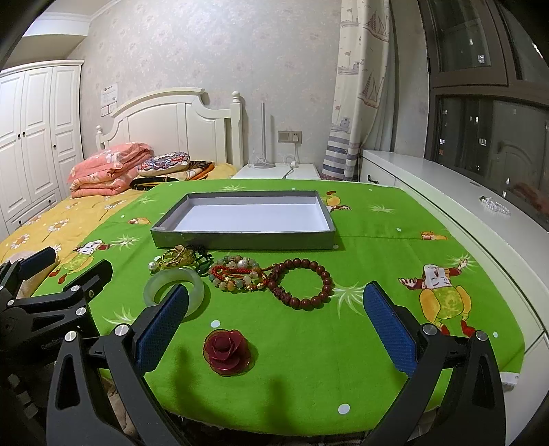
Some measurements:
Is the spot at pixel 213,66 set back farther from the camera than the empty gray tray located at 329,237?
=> Yes
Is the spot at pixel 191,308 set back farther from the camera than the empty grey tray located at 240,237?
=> No
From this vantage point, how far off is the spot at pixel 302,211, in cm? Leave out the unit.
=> 42.1
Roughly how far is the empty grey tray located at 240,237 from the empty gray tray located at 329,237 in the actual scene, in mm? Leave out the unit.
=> 128
